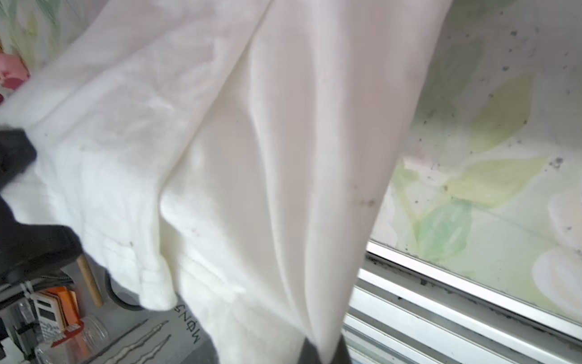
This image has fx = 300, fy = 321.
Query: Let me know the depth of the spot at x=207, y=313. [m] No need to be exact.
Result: 0.12 metres.
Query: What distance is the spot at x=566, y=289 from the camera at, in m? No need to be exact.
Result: 0.15 metres.
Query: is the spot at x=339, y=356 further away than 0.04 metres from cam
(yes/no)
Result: Yes.
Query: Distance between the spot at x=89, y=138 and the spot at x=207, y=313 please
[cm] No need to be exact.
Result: 8 centimetres.
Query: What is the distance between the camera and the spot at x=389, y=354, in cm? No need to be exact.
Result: 24 centimetres.
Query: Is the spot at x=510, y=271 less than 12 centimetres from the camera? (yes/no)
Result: No.
